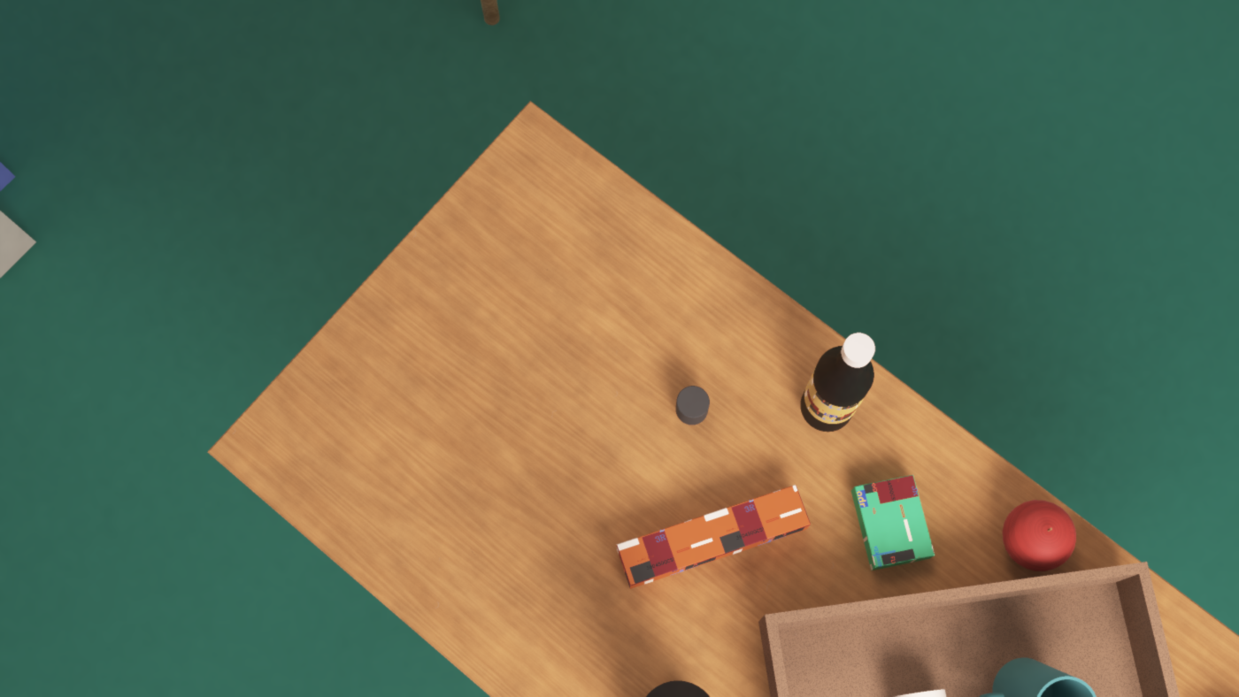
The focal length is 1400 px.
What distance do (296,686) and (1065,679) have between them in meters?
1.251

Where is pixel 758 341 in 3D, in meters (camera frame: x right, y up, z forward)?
(0.158, 0.008, 1.594)

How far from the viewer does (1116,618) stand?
150.0 centimetres

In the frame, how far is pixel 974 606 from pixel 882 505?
14.6 cm

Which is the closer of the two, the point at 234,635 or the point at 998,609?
the point at 998,609

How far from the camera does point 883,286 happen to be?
7.806ft

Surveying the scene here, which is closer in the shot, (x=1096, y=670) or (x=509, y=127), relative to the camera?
(x=1096, y=670)

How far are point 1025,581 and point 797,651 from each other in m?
0.248

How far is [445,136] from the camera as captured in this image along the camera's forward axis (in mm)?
2463

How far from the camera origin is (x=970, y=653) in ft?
4.892

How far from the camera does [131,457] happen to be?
2.304 m

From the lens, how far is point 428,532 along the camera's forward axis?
60.42 inches

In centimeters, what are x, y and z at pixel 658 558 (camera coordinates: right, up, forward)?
(4.2, -22.4, 148.9)

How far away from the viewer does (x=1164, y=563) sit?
224.3cm

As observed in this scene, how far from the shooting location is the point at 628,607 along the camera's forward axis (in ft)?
4.954

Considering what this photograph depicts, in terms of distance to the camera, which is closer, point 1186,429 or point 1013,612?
point 1013,612

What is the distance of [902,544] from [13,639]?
4.854ft
